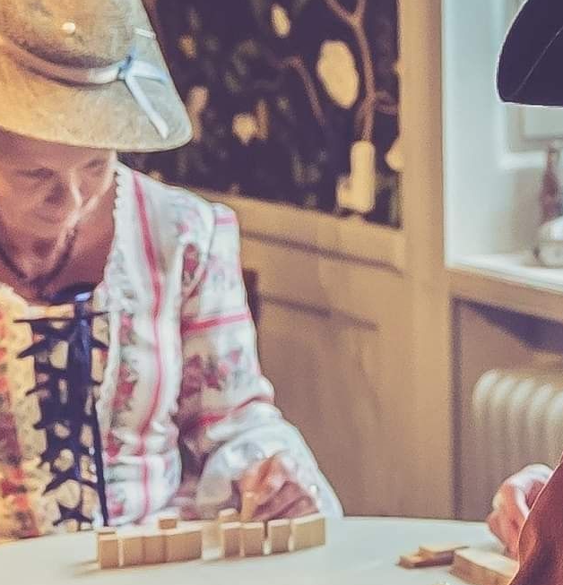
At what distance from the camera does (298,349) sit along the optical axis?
364cm

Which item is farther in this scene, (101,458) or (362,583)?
(101,458)

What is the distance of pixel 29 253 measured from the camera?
244 centimetres

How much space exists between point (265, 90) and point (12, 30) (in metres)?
1.43

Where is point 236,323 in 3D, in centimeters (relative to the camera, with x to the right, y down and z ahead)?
(-7, 5, 260)

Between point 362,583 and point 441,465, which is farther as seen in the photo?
point 441,465

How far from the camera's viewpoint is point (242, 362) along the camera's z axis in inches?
102

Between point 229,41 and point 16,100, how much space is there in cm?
157

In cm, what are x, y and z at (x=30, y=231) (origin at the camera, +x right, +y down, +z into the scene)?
(-36, -9, 241)

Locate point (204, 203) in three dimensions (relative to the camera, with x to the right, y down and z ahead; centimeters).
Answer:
(-12, -14, 265)

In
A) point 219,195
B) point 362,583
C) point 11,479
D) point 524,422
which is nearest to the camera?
point 362,583

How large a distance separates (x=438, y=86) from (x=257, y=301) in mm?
536

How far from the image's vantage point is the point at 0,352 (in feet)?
7.83

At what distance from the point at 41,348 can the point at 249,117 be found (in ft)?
4.87

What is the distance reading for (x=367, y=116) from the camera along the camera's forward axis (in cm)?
333

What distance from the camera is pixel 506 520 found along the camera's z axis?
2.04 metres

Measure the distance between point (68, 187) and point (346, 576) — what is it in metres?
0.72

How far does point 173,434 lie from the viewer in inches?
100

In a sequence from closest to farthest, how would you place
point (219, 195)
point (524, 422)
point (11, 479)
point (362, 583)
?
point (362, 583) → point (11, 479) → point (524, 422) → point (219, 195)

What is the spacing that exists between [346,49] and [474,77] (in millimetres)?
390

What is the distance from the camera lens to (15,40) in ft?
7.59

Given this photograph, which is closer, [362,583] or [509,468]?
[362,583]

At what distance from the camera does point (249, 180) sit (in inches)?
150
